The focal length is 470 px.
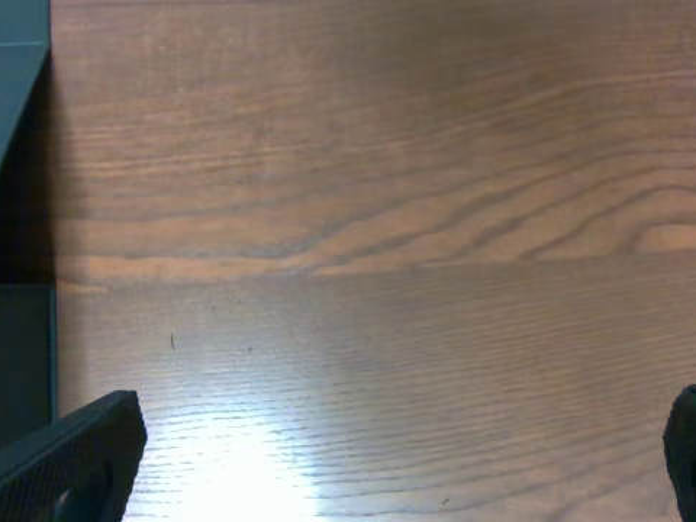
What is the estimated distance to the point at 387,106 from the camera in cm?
32.1

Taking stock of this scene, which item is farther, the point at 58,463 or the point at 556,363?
the point at 556,363

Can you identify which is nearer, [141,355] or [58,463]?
[58,463]

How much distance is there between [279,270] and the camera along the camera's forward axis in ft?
1.056

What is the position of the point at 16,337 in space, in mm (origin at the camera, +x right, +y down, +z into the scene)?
(-198, 46, 287)

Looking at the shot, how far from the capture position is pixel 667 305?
312mm

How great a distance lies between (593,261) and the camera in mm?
314

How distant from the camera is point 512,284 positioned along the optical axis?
0.316 meters

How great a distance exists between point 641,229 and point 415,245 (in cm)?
15.6

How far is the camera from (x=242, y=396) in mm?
321

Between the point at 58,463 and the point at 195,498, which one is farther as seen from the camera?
the point at 195,498

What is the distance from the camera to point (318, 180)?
32.2cm

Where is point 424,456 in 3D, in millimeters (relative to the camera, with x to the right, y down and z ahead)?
(52, 132, 316)

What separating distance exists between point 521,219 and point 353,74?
0.152m

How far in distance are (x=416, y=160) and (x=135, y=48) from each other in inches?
8.25

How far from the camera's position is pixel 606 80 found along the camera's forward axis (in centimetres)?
31.6

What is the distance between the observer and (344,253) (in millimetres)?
321

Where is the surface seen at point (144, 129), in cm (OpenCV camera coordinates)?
(-14.0, -9.0, 32.7)

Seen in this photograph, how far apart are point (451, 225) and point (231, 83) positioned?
18.0 centimetres

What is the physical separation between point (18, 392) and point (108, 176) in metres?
0.146

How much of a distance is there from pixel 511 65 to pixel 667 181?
0.440ft
